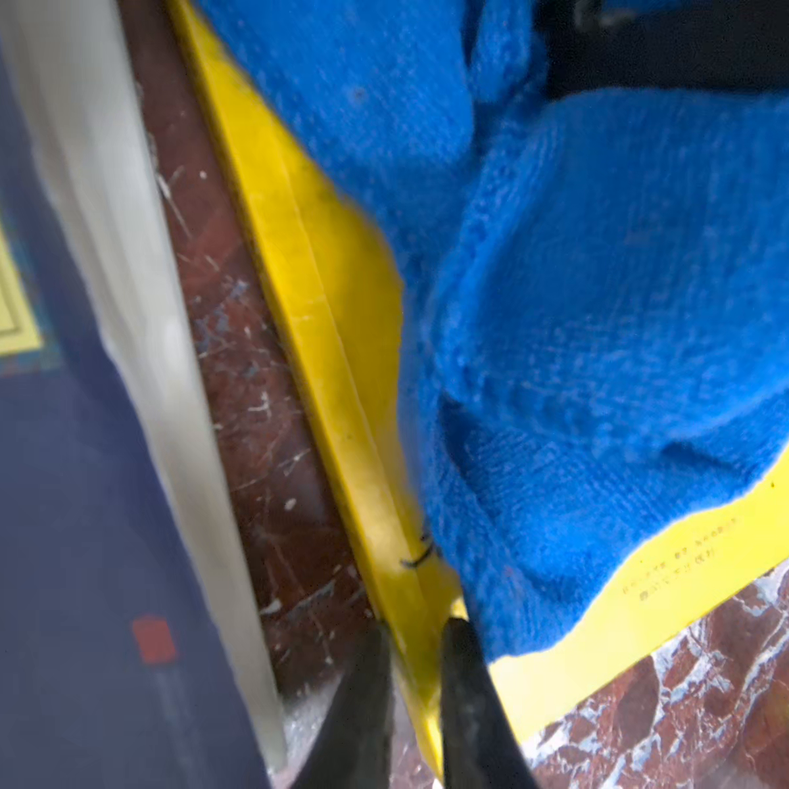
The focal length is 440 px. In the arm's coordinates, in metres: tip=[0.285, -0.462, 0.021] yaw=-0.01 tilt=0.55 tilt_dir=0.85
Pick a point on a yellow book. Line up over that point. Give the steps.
Yellow book: at (333, 283)
Spot straight below the gripper: (415, 640)
Offset right in the image ≈ -0.018 m
Offset up in the image ≈ 0.070 m
Image right, in the arm's axes = (cos(yaw), sin(yaw)) = (cos(-0.01), sin(-0.01)) = (1.000, -0.010)
Image up, in the arm's axes = (-sin(yaw), cos(yaw)) = (0.010, 1.000)
Move = offset right × image right + offset up × image up = -0.018 × (1.000, -0.010) + 0.070 × (0.010, 1.000) = (-0.017, 0.070) m
Goal = tip + move = (0.285, -0.462) + (-0.017, 0.070) = (0.268, -0.392) m
Length of the move = √((-0.017)² + 0.070²) = 0.072 m
Lined up to begin with (within 0.02 m)? 0.072 ≥ 0.02, so no
